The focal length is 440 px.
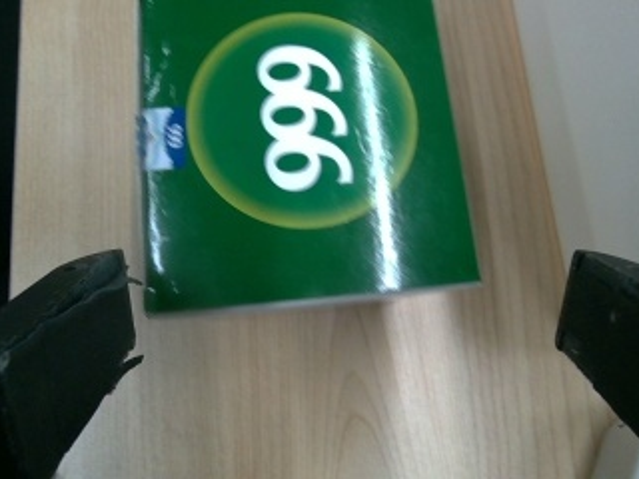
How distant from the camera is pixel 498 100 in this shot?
19.2 cm

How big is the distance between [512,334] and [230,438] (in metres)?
0.115

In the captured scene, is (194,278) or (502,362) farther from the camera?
(502,362)

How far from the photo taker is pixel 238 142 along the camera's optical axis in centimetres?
10.0

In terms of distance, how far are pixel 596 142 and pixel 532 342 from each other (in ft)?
0.303

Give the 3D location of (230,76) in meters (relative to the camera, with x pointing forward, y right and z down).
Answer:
(0.102, -0.021, -0.039)

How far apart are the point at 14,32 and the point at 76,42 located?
0.506ft

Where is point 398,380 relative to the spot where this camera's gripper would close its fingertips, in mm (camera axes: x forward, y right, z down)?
(53, 24, 47)

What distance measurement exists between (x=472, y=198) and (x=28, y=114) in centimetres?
18.7

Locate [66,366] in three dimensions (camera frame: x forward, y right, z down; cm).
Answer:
(6.6, -3.9, 2.0)

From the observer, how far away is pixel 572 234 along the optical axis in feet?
0.602

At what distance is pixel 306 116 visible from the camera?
0.334ft

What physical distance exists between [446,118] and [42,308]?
92 mm

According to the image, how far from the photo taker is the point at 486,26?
0.199m

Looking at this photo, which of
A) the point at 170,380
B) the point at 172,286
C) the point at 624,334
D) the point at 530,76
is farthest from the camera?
the point at 530,76

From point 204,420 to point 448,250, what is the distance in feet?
0.366

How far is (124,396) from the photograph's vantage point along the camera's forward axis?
6.14 inches

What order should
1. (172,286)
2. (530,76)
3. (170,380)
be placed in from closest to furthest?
(172,286), (170,380), (530,76)

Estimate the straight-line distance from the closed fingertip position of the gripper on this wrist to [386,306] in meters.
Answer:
0.065

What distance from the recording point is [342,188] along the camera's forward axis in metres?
0.100

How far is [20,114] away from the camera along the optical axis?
0.175 metres

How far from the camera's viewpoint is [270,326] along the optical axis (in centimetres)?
16.5

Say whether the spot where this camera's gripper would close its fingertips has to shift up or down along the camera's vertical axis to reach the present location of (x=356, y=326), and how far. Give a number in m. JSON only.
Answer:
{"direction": "down", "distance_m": 0.027}

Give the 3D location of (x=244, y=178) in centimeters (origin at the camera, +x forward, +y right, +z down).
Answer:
(9.8, -1.7, -1.4)

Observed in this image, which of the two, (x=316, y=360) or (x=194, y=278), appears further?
(x=316, y=360)

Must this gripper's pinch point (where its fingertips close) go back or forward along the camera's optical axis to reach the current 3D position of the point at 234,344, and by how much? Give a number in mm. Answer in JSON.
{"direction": "forward", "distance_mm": 51}
